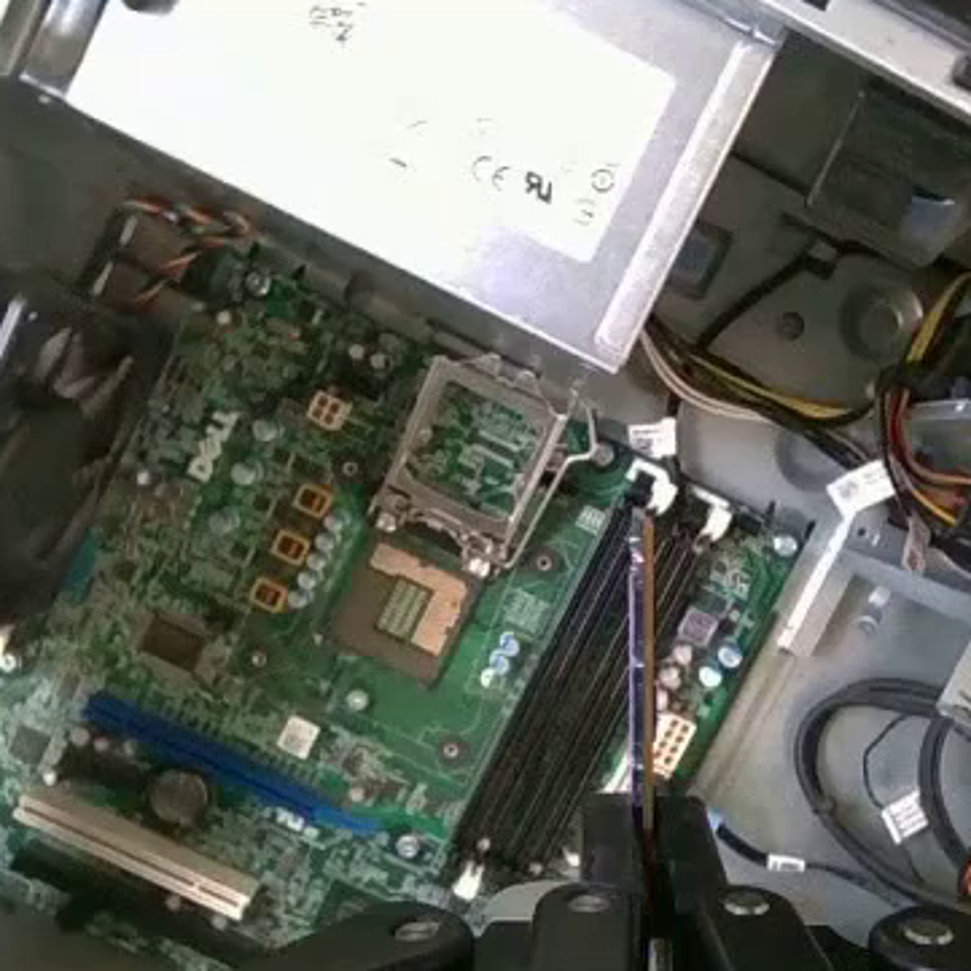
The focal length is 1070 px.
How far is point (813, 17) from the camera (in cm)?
21.2
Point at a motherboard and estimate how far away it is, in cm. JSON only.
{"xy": [337, 595], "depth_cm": 37.3}
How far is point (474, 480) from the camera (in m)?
0.370
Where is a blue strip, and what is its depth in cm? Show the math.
Position in the image: (111, 714)
Edge pixels: (87, 702), (374, 832)
Span in the image = √((374 - 87)² + (832 - 702)²) = 315 px
True span ≈ 11.0 cm
Distance = focal length · true span / span in the image = 1070 · 11.0 / 315 = 37.4 cm
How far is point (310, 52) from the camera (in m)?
0.219
